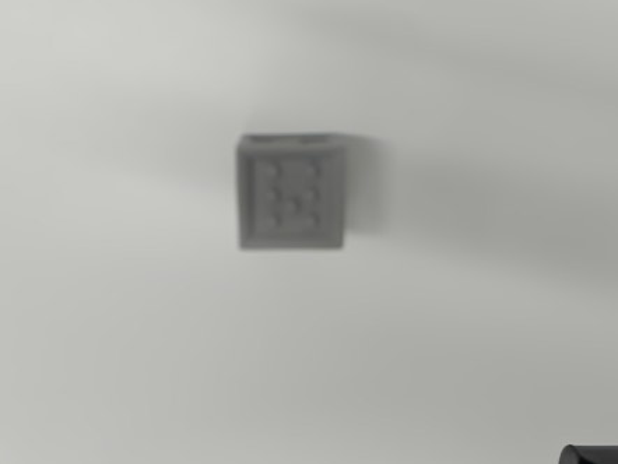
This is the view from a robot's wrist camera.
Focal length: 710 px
What depth does the camera see point 39,425 at? approximately 44.3cm
What's the camera's distance to point 165,112? approximately 40.2cm
Is point 17,459 at less than 27cm from the camera? no
How far is point 134,463 from me, looking through this camera? approximately 45.0cm
Estimate the distance from the camera to point 16,141. approximately 40.5cm
distance camera point 7,354 approximately 43.2cm
Depth of point 436,419 from the viewer? approximately 44.7cm
Estimate the true distance between point 134,463 and point 7,354. approximately 10.6cm
